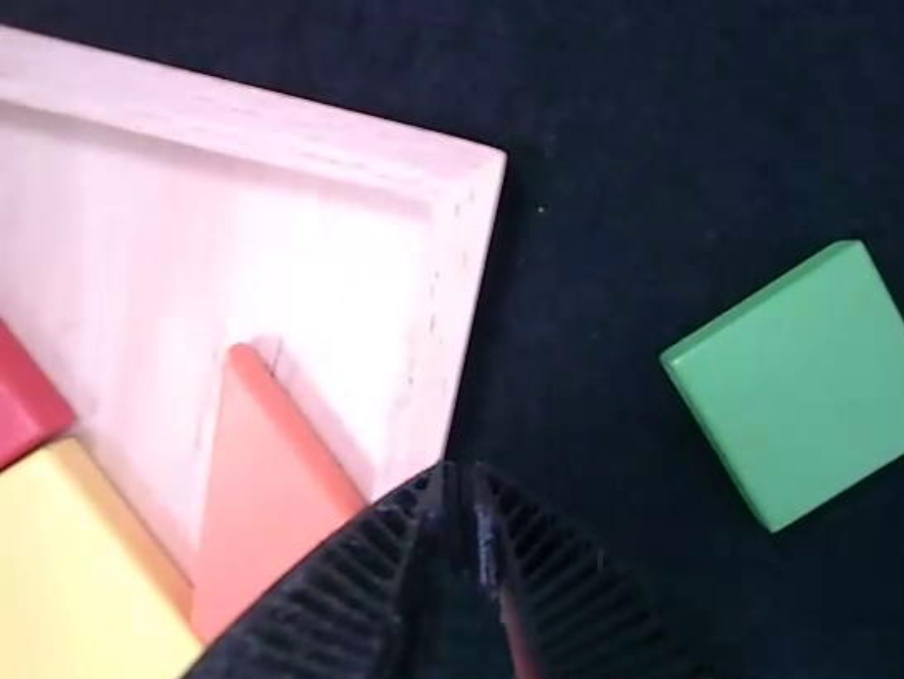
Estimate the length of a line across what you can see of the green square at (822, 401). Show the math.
True span: about 3.5 cm
Opposite edges: (755, 293), (867, 474)
Span in the image = sqrt((867 - 755)^2 + (474 - 293)^2) = 213 px
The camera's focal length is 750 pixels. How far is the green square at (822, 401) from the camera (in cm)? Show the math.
Depth = focal length * true span / span in the image = 750 * 3.5 / 213 = 12.3 cm
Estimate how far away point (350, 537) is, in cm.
10.5
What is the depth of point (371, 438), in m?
0.128
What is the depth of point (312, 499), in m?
0.123
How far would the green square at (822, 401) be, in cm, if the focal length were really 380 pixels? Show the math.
Depth = focal length * true span / span in the image = 380 * 3.5 / 213 = 6.2 cm
